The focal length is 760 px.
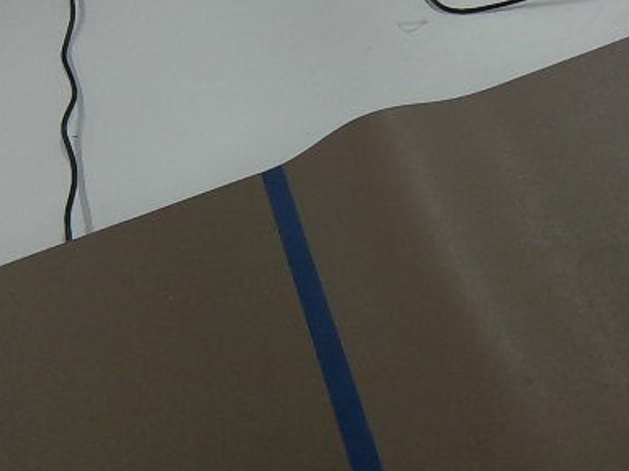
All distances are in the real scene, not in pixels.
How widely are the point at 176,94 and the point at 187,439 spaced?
1.034 feet

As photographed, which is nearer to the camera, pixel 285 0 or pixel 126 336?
pixel 126 336

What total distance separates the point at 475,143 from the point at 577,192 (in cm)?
4.9

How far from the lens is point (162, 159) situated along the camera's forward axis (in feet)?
1.667

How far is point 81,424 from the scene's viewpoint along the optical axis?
0.296m

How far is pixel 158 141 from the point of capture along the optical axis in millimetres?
519

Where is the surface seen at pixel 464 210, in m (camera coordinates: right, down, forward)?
(0.061, -0.010, 0.306)

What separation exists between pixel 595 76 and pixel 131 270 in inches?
8.63

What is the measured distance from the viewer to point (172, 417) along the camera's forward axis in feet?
0.946

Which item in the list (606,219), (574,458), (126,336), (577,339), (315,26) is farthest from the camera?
(315,26)

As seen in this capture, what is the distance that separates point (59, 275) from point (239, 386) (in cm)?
10.3

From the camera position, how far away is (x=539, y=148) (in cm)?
31.5

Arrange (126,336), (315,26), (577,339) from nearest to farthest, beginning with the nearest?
(577,339)
(126,336)
(315,26)

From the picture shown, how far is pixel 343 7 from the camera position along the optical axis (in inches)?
21.79

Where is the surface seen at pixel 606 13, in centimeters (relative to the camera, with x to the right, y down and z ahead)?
(19.6, -14.9, 49.2)

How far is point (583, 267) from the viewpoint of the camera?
280mm

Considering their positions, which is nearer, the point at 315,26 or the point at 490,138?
the point at 490,138

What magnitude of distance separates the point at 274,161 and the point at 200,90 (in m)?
0.091

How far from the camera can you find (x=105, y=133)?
534mm

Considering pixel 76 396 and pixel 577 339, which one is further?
pixel 76 396

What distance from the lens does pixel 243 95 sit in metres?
0.525

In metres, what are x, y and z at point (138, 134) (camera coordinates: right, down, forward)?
(-0.120, -0.069, 0.527)

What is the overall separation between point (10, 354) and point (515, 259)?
20.5 centimetres
